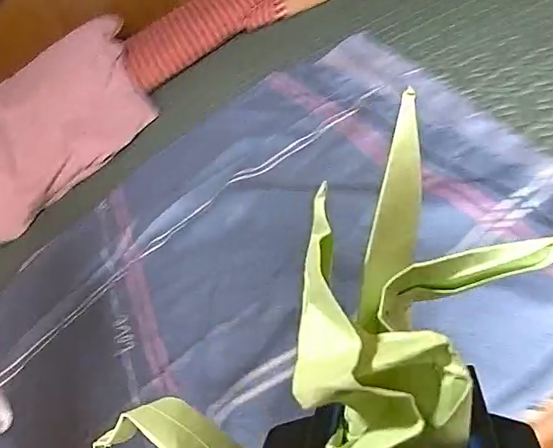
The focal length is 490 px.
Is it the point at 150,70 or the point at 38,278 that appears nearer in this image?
the point at 38,278

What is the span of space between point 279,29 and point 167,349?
81.2 centimetres

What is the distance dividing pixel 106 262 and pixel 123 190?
0.600 feet

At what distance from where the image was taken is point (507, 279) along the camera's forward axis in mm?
341

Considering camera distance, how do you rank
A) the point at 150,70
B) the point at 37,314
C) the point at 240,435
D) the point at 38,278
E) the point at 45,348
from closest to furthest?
the point at 240,435 < the point at 45,348 < the point at 37,314 < the point at 38,278 < the point at 150,70

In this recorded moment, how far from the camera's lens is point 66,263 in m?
0.760

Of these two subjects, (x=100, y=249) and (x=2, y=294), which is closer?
(x=100, y=249)

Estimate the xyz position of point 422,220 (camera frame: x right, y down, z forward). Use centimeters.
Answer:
(13.0, -0.4, 42.7)

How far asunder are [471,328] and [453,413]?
0.878 feet

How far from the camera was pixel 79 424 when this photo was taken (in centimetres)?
48.3

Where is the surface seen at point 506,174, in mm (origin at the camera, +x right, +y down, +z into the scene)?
(208, -49, 415)

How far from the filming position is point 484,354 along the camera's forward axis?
1.034 feet

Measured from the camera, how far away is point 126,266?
25.42 inches

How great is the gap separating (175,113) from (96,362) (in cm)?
58.4

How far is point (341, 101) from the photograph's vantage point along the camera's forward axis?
0.663 m

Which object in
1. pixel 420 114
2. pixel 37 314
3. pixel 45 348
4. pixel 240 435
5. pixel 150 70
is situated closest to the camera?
pixel 240 435

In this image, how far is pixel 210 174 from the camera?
0.696 metres

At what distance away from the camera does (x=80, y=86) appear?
3.464 ft

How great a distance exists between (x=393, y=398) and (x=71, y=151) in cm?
102.4

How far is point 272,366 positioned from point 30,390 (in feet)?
1.287

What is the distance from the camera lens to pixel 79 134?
3.274 feet

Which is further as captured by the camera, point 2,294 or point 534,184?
point 2,294

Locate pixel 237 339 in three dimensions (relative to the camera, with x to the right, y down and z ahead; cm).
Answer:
(-3.8, 10.5, 44.7)
